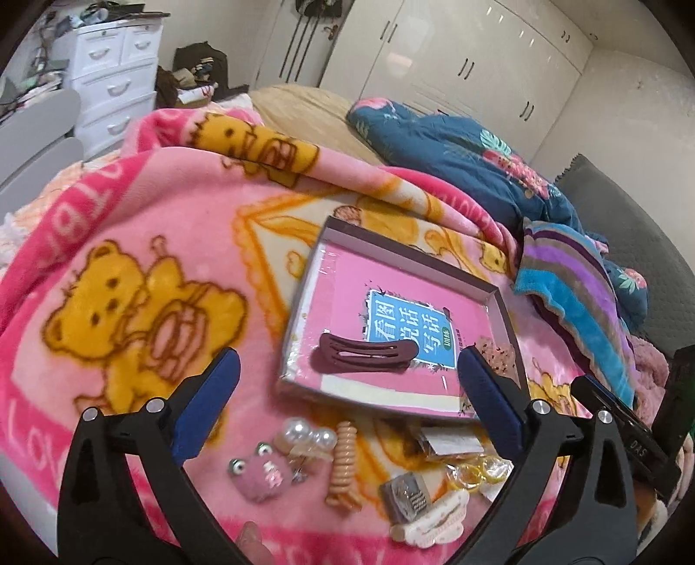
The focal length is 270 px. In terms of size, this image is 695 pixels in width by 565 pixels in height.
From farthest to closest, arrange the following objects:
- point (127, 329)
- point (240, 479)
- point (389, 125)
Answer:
point (389, 125)
point (127, 329)
point (240, 479)

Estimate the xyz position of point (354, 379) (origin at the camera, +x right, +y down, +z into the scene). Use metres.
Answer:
(0.007, 0.098, 0.244)

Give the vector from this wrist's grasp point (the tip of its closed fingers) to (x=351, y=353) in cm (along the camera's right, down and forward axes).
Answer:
(0.4, 4.0, 12.3)

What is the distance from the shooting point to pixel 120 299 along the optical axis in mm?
190

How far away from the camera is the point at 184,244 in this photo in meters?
0.267

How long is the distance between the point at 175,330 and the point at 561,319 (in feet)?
1.929

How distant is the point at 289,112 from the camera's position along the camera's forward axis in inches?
30.69

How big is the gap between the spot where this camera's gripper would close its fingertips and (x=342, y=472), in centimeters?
12.2

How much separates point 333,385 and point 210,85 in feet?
6.058

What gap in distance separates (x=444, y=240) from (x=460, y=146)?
12.49 inches

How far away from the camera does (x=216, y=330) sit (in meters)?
0.226

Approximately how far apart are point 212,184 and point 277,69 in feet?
10.255

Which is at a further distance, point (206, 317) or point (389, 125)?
point (389, 125)

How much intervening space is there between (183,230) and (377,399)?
28.9 cm

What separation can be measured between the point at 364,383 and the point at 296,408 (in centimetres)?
7.1

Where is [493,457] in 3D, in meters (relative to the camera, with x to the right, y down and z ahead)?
(0.166, 0.204, 0.218)

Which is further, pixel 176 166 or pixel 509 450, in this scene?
pixel 176 166

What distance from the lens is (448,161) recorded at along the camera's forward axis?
0.589 m

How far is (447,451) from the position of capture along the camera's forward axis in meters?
0.195

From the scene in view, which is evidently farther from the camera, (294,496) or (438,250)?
(438,250)

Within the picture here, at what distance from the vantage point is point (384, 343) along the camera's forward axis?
0.888 ft

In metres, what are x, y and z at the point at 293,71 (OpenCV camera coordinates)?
(-0.620, -2.375, 2.370)

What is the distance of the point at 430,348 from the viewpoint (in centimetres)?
30.5

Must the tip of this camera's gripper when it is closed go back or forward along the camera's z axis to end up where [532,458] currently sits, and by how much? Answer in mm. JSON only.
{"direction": "back", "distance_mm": 86}

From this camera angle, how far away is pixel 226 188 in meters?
0.352

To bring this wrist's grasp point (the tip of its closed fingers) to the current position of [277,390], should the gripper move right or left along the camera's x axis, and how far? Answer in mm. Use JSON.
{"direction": "left", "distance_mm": 58}

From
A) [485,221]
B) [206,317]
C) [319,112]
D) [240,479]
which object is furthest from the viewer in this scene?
[319,112]
